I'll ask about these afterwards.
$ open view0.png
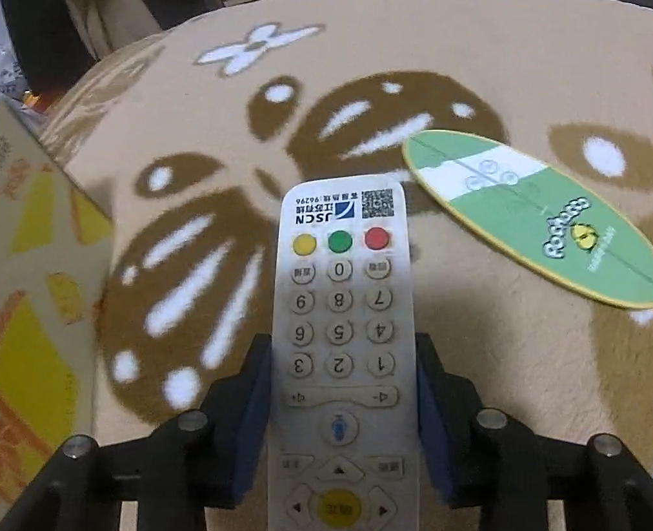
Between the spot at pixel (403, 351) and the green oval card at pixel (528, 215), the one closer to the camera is the spot at pixel (403, 351).
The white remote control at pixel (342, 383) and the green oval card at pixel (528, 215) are 111 millimetres apart.
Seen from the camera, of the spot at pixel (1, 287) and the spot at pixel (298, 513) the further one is the spot at pixel (1, 287).
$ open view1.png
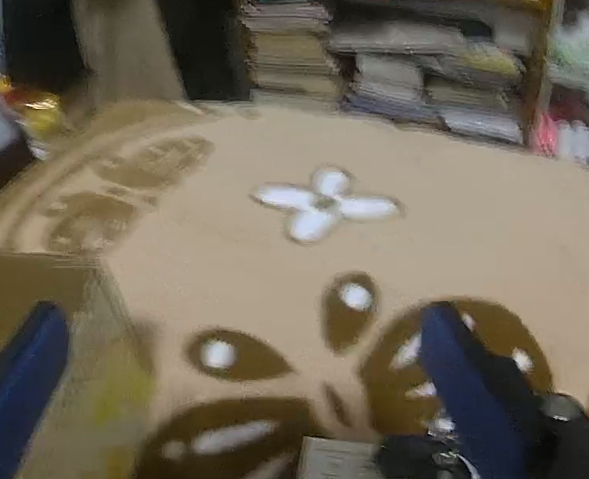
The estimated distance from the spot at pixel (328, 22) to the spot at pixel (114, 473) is 984 millimetres.
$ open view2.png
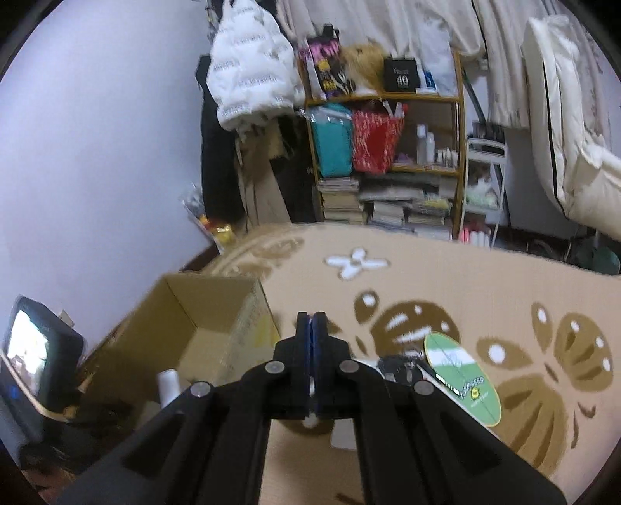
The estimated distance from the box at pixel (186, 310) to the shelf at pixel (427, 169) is 996 millimetres.
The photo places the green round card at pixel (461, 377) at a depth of 202 millimetres.
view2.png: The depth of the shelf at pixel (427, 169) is 884 millimetres.
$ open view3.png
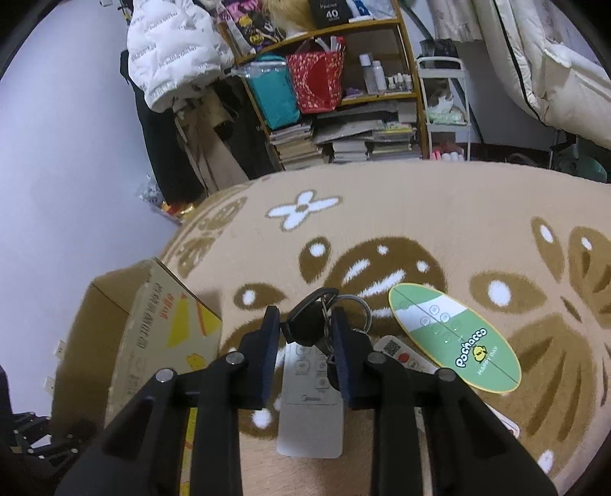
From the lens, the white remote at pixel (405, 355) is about 151 millimetres away.
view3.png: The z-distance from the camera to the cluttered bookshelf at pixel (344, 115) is 874 millimetres.
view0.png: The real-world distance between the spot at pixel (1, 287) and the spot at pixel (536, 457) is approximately 183 millimetres.
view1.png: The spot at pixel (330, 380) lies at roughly 266 millimetres from the camera.
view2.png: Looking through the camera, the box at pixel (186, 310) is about 300 millimetres away.
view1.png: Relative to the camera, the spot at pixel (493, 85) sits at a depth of 994 millimetres.
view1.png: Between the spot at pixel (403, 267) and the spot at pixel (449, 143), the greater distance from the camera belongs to the spot at pixel (449, 143).
